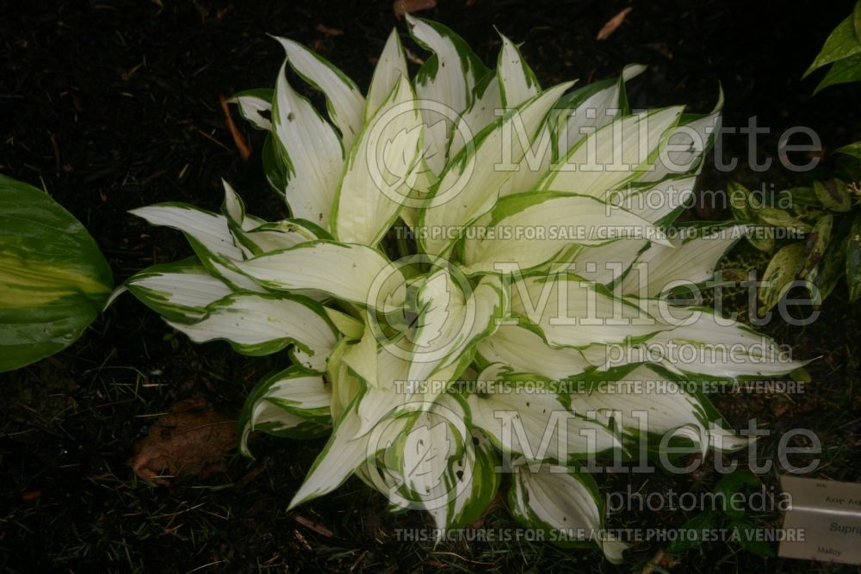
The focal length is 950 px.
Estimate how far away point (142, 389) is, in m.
0.769
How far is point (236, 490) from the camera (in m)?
0.757
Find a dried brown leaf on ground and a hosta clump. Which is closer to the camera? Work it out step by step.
Dried brown leaf on ground: pixel (185, 443), depth ≈ 76.0 cm
Hosta clump: pixel (467, 282), depth ≈ 59.4 cm
Depths: 59.4 < 76.0
Closer: hosta clump
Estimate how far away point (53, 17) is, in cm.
79.3
